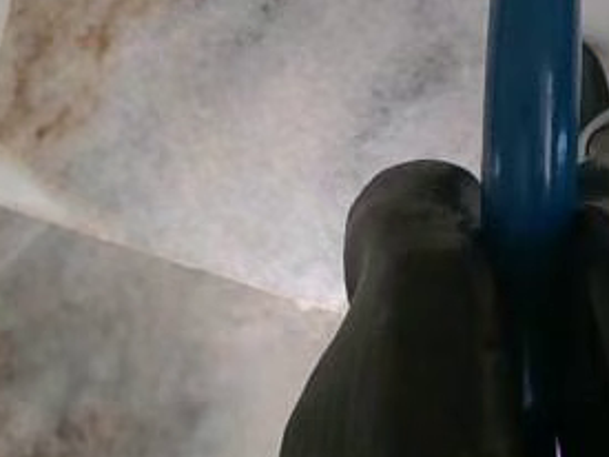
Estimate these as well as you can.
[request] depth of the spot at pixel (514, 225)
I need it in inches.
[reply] 3.1in
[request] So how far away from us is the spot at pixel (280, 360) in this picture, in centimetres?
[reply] 68.2cm
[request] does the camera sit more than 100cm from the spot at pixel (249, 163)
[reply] nope
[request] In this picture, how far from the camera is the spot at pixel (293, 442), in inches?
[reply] 2.9in
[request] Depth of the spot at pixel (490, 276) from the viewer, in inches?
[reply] 2.9in
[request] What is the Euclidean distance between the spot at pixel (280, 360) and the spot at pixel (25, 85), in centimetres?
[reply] 27.3cm
